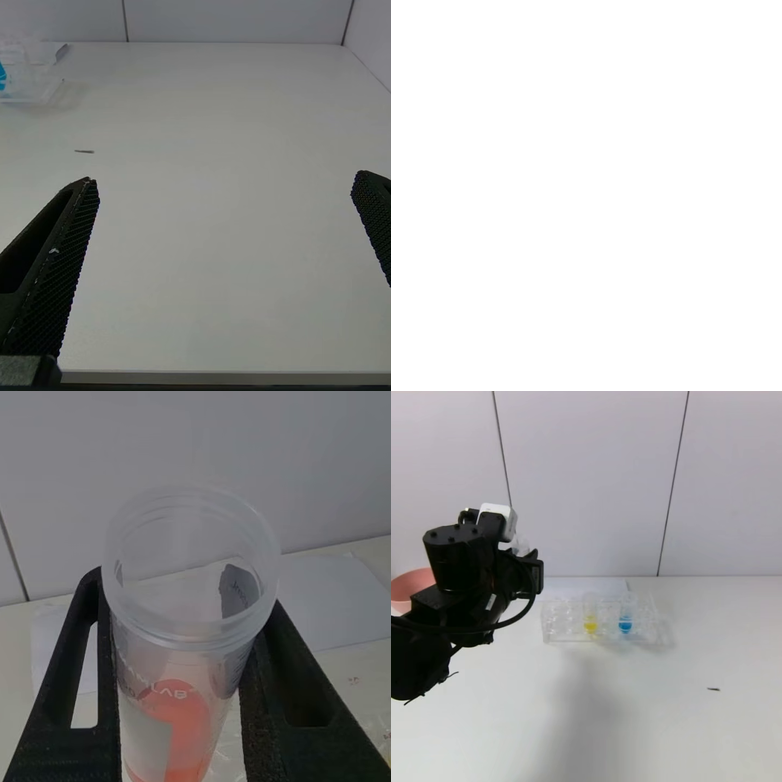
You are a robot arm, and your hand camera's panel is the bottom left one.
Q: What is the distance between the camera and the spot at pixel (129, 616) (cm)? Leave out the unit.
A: 9.0
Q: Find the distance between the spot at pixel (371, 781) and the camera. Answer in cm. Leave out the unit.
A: 7.1
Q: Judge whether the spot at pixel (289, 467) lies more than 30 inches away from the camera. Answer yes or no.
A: no
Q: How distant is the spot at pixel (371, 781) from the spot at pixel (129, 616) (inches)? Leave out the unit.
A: 1.9
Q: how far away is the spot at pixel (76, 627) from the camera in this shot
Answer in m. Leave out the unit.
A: 0.102
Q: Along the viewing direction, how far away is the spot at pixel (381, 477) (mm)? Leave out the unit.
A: 451
